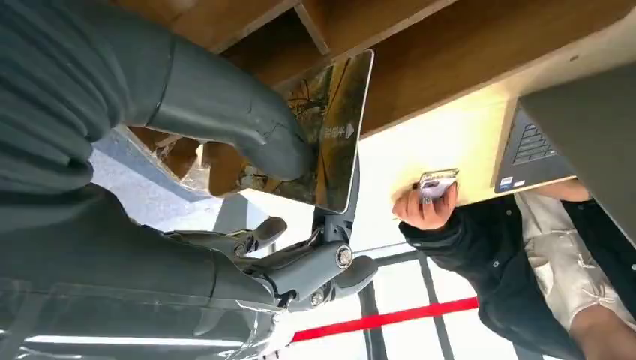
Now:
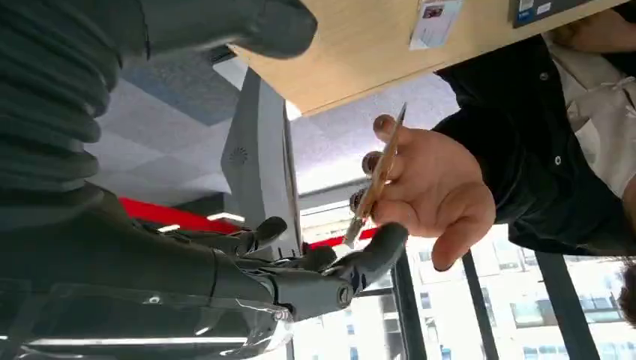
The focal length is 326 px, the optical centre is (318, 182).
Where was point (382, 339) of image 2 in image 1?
out of view
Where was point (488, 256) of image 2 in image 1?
[464, 337]
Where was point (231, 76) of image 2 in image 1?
hidden
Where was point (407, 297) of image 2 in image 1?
out of view
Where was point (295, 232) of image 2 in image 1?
hidden
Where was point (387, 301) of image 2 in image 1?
out of view
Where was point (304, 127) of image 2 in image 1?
hidden
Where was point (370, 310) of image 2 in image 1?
out of view
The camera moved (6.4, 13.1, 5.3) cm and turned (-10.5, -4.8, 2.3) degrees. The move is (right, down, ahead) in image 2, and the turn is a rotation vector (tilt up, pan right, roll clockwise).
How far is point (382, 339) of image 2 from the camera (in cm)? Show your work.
In image 1: out of view, so can't triangulate
Depth ≈ 305.7 cm
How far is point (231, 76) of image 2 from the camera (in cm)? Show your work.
In image 1: hidden, so can't triangulate
Depth ≈ 157.0 cm
